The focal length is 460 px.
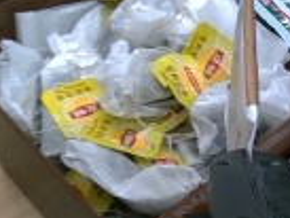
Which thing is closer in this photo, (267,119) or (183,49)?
(267,119)

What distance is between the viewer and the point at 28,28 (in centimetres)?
22.7

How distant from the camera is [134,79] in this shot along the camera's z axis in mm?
192

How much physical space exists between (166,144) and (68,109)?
0.045 metres

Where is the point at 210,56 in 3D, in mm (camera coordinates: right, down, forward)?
(32, -25, 220)

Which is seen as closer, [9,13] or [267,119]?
[267,119]

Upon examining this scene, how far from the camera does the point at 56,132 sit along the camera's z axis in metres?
0.200

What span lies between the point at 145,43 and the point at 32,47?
0.054 m

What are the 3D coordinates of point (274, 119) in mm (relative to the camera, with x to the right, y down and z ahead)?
(57, 5, 196)

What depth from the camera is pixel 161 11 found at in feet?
0.716

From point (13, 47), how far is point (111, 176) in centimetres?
8.4

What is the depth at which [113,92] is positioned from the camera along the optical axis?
0.191m

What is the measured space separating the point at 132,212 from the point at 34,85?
0.073 metres

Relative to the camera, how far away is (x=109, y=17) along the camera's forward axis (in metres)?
0.242

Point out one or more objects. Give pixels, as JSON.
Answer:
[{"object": "sachet", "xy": [246, 70]}]

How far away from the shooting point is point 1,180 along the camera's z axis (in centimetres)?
22.3

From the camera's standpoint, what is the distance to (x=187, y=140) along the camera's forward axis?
0.205 meters
